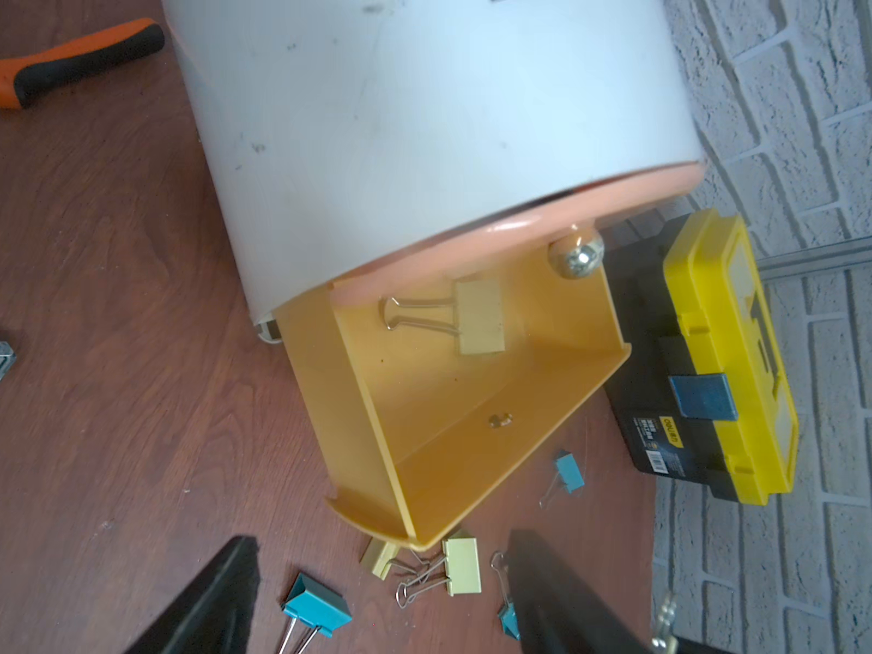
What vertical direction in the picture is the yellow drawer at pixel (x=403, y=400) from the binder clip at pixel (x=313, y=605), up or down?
Up.
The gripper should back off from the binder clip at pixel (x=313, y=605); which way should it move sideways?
Right.
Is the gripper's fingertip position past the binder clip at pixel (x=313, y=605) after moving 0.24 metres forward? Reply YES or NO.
YES.
